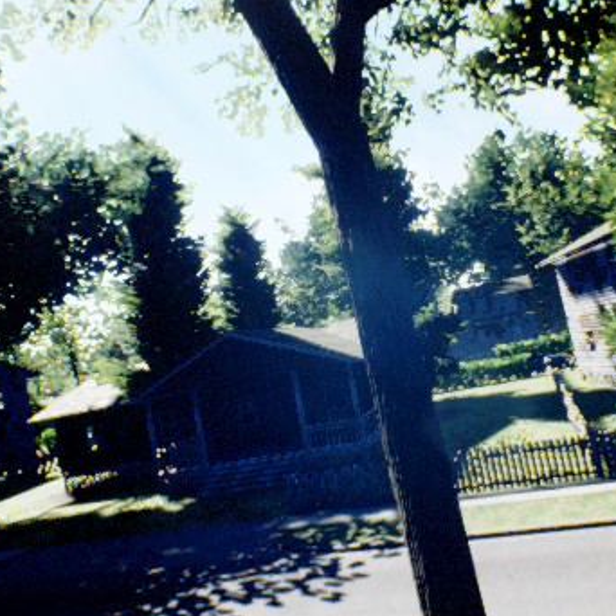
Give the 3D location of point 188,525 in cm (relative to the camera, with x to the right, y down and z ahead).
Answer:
(-408, 755, 2087)

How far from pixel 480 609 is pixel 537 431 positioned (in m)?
22.0

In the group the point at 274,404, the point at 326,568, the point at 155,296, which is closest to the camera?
the point at 326,568

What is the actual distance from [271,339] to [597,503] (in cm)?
1488

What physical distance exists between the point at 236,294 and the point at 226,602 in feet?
110

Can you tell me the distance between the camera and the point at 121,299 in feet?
117

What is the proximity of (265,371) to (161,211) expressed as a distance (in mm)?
15483

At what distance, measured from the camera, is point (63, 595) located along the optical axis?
52.7 feet

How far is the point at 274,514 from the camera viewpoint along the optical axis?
777 inches

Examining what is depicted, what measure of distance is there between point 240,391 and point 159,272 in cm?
873

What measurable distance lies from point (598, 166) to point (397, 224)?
27347 millimetres

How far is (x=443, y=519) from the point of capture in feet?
12.8

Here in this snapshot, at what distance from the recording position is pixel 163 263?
35653 mm

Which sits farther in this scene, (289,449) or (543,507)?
(289,449)

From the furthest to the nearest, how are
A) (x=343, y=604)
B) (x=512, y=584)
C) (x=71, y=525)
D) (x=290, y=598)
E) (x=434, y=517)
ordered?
(x=71, y=525), (x=290, y=598), (x=343, y=604), (x=512, y=584), (x=434, y=517)

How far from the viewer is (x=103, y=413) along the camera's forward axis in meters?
34.1

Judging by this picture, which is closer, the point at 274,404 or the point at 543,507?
the point at 543,507

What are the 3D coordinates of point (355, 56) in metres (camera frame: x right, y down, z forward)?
(0.40, -2.02, 4.52)

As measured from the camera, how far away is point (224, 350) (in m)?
26.4

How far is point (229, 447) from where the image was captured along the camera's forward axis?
31.8 meters

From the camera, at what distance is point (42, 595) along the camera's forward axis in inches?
649

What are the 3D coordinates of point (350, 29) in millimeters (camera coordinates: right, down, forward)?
(358, -2262, 4577)

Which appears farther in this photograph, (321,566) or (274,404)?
(274,404)
